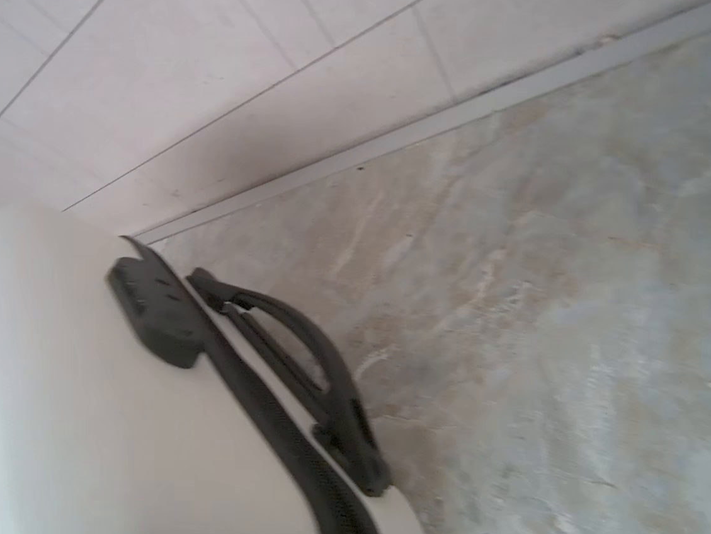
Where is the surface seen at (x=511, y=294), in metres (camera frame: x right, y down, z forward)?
(0.093, 0.018, 0.278)

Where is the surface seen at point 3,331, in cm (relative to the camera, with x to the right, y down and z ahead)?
(-14.9, 2.5, 15.8)

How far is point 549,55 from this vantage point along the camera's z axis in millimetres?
338

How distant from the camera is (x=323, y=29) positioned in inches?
12.77

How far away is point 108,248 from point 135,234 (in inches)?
15.92

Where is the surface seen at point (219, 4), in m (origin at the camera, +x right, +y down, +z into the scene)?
(-0.098, -0.170, 0.309)

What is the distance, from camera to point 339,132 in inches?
15.99

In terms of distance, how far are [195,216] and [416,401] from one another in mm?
354

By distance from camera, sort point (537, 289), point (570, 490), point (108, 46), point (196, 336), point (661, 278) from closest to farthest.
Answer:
point (196, 336) < point (570, 490) < point (661, 278) < point (537, 289) < point (108, 46)

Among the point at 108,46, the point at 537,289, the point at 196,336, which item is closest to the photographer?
the point at 196,336

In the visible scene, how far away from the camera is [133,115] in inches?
15.70

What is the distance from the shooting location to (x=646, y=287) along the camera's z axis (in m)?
0.24

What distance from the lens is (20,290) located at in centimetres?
17.6

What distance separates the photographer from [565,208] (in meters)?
0.28

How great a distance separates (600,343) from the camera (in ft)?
0.80

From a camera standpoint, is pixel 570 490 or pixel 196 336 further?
pixel 570 490

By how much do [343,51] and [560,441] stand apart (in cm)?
28.4

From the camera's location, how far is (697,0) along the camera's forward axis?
0.30 metres

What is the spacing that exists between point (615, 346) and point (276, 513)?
0.634ft

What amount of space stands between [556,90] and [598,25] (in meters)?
0.04

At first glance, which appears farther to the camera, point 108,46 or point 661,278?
point 108,46

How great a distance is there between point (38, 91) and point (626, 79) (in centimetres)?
46.5

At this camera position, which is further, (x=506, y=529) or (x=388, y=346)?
(x=388, y=346)
